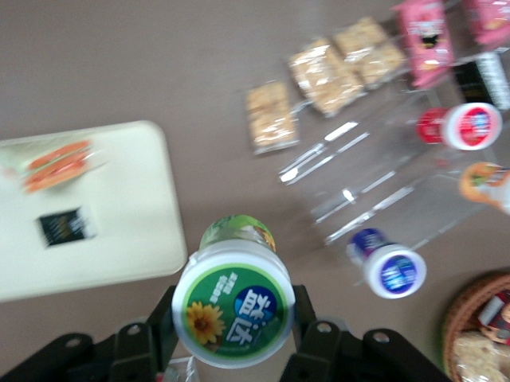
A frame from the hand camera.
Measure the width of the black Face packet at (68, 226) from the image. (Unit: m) Something like 0.051 metres.
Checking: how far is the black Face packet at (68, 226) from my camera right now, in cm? Maybe 50.3 centimetres.
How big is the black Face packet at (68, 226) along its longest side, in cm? Estimated 8.3 centimetres.
